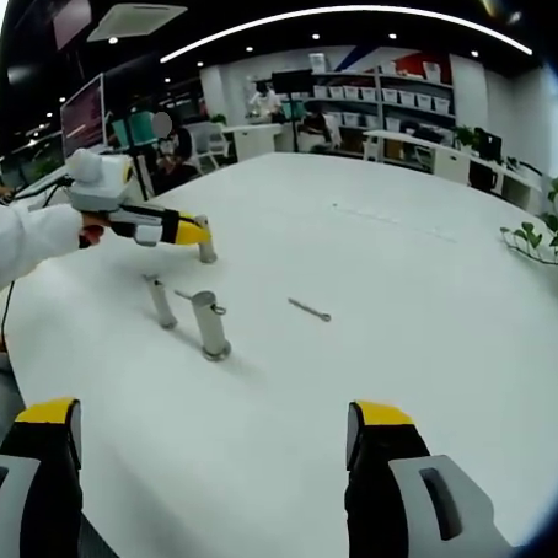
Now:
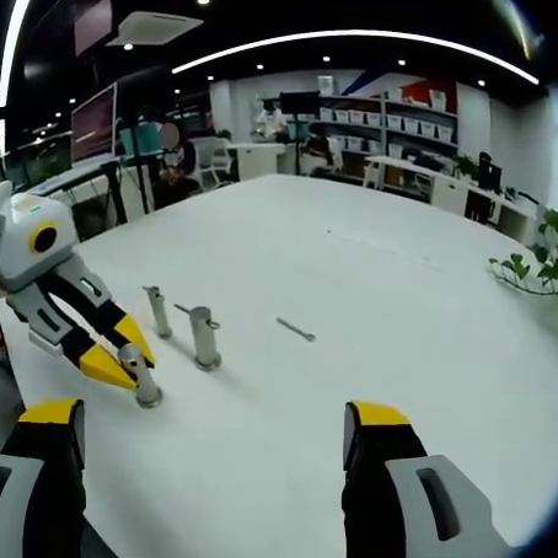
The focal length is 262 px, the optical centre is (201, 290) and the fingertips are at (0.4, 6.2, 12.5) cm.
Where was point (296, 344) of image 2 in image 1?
[310, 325]
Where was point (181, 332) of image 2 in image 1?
[185, 321]
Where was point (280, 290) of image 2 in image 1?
[289, 269]
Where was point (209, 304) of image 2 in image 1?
[213, 288]
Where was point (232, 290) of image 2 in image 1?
[239, 272]
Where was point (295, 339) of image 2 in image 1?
[310, 320]
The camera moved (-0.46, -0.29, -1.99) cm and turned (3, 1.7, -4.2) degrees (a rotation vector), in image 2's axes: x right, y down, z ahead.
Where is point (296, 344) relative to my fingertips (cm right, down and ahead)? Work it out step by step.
In image 1: (310, 325)
Lens distortion: small
With the camera's turn undone = (310, 325) rotated by (-3, -1.7, 4.2) degrees = (299, 346)
Parallax in x = 299 - 296 = 3 px, too small to triangulate
Depth by eye ~ 26.1 cm
Right of the camera ~ 10.0 cm
Down from the camera ~ 5.7 cm
From the fingertips = (right, down, depth) - fingertips = (10.0, 5.7, 26.1) - (0.4, 6.2, 12.5) = (9.6, -0.5, 13.6) cm
Is that point where the fingertips would close? no
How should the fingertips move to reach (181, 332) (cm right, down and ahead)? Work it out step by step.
In image 1: (185, 321)
Lens distortion: small
With the camera's turn undone = (185, 321) rotated by (-3, -1.7, 4.2) degrees = (174, 334)
Parallax in x = 174 - 181 = -7 px, too small to triangulate
Depth by eye ~ 29.9 cm
Right of the camera ~ -2.4 cm
Down from the camera ~ 4.9 cm
From the fingertips = (right, down, depth) - fingertips = (-2.4, 4.9, 29.9) - (0.4, 6.2, 12.5) = (-2.8, -1.3, 17.4) cm
Is that point where the fingertips would close? no
